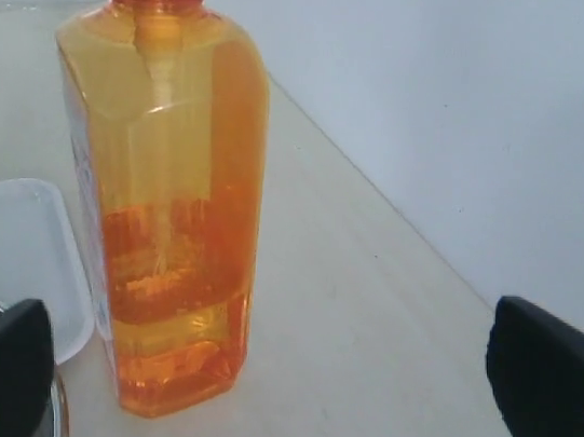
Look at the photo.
From the viewpoint of this shot, is the spot at pixel (170, 31) under 6 inches away? Reply YES or NO.
NO
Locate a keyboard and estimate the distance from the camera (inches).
not in the image
At which pixel can you see the bottle, and how far away, in inches?
(173, 203), 8.5 inches
